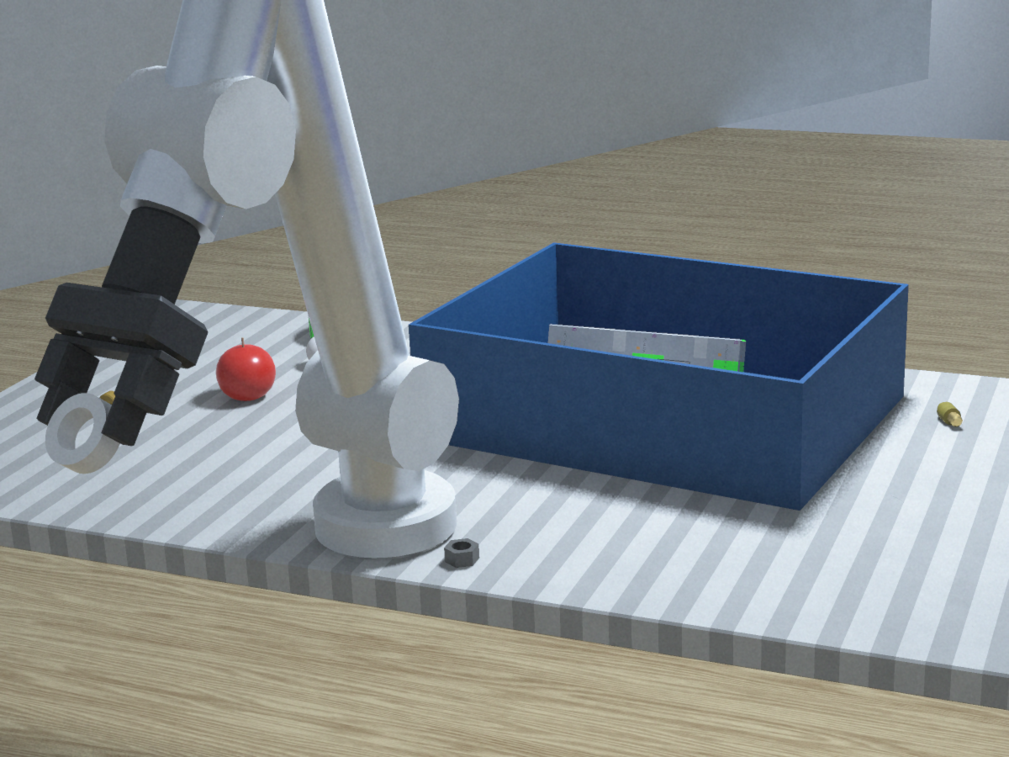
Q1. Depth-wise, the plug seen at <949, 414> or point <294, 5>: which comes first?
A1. Going with point <294, 5>.

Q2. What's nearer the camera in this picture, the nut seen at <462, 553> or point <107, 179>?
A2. That would be the nut seen at <462, 553>.

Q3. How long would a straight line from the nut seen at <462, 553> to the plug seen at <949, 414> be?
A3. Just about 1.8 ft.

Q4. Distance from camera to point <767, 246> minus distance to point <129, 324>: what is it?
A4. It's 12.0 ft farther away.

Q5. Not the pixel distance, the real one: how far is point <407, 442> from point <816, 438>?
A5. Just about 1.2 ft.

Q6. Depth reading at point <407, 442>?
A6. About 4.7 ft from the camera.

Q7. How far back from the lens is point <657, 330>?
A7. 6.1 ft from the camera.

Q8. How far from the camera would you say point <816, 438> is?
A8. About 5.0 ft from the camera.

